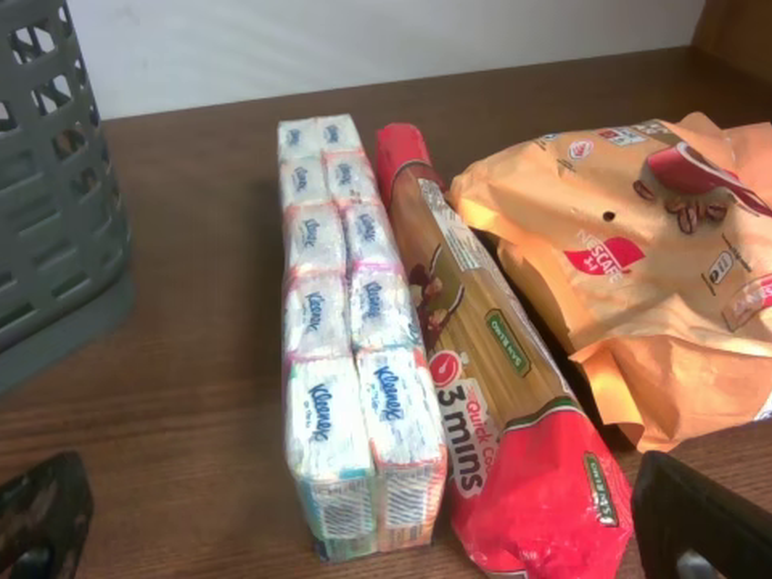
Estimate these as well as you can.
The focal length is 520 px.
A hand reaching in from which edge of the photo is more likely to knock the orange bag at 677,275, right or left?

right

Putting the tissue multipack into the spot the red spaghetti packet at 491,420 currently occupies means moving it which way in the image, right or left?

right

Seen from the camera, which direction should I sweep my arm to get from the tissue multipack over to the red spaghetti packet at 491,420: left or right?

right

